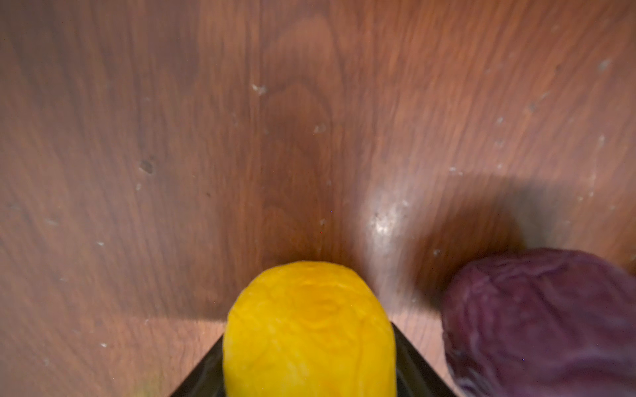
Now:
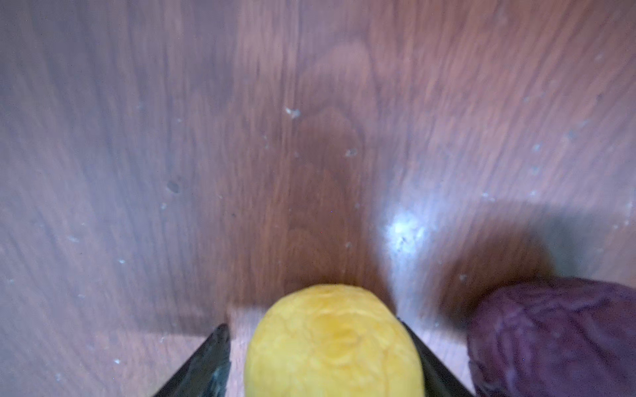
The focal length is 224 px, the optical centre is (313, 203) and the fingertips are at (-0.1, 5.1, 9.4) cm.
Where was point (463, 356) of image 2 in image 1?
[439, 329]
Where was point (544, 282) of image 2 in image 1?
[513, 253]
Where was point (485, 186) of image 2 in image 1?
[452, 160]
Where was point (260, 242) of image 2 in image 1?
[236, 221]
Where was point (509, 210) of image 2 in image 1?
[477, 184]
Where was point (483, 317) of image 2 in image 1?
[454, 289]
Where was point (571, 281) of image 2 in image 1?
[537, 251]
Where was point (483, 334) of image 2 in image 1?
[453, 304]
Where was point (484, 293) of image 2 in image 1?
[457, 267]
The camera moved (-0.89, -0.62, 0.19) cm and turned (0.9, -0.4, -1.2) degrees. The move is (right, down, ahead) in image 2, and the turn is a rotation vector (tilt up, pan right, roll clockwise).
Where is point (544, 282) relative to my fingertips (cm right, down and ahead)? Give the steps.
Match in image 1: (513, 253)
Lens distortion: small
Without the rotation = (513, 253) rotated by (-0.9, 0.4, 1.2) degrees = (515, 261)
Disparity in x = 515 − 544 = -29 px
Pixels from centre = 515 − 313 = 202 px
Depth = (focal length × move right − pixels from centre × move ahead) ÷ disparity = (224 × (-0.89) − 202 × 0.19) ÷ (-29) = (-199.36 − 38.38) ÷ (-29) = -237.74 ÷ (-29) = 8.2 cm
Right of the camera ≈ 8.5 cm
Down from the camera ≈ 2.7 cm
Offset = (right, down, depth) − fingertips = (8.5, 2.7, 8.2) − (-0.1, 5.1, 9.4) = (8.6, -2.4, -1.2) cm
Between the fingers? no
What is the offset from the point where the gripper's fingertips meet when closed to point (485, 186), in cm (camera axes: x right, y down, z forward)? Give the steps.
Match in image 1: (452, 160)
Lens distortion: small
Without the rotation = (452, 160) rotated by (-0.9, 0.4, 1.2) degrees = (455, 166)
Disparity in x = 455 − 485 = -30 px
Pixels from centre = 455 − 313 = 142 px
Depth = (focal length × move right − pixels from centre × move ahead) ÷ disparity = (224 × (-0.89) − 142 × 0.19) ÷ (-30) = (-199.36 − 26.98) ÷ (-30) = -226.34 ÷ (-30) = 7.5 cm
Right of the camera = (x − centre x) × depth ÷ focal length = (485 − 313) × 7.5 ÷ 224 = 5.8 cm
Down from the camera = (y − centre y) × depth ÷ focal length = (186 − 203) × 7.5 ÷ 224 = -0.6 cm
Offset = (right, down, depth) − fingertips = (5.8, -0.6, 7.5) − (-0.1, 5.1, 9.4) = (5.9, -5.7, -1.9) cm
Between the fingers? no
